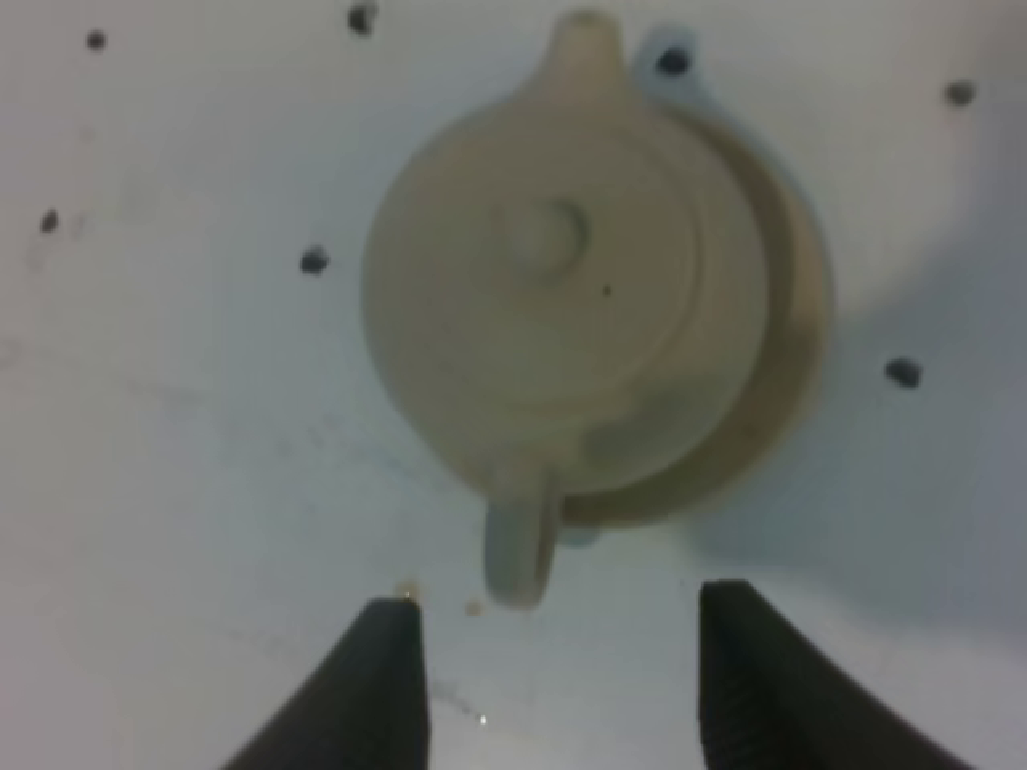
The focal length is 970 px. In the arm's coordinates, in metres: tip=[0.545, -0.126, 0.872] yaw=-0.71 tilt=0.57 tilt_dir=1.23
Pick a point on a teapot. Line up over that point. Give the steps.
Teapot: pixel (562, 289)
Where the gripper would land: (622, 571)
Error right in the picture ~ -0.004 m
Error up in the picture ~ 0.056 m
Picture right, in the arm's axes = (cos(yaw), sin(yaw)) = (cos(-0.71), sin(-0.71)) = (0.758, -0.652)
Picture up, in the arm's axes = (-sin(yaw), cos(yaw)) = (0.652, 0.758)
Move = error right * picture right + error up * picture up = -0.004 * (0.758, -0.652) + 0.056 * (0.652, 0.758) = (0.033, 0.045) m
Target = tip + move = (0.545, -0.126) + (0.033, 0.045) = (0.578, -0.081) m
Length of the move = sqrt(0.033**2 + 0.045**2) = 0.056 m
Already lined up (within 0.02 m)? 0.056 >= 0.02, so no
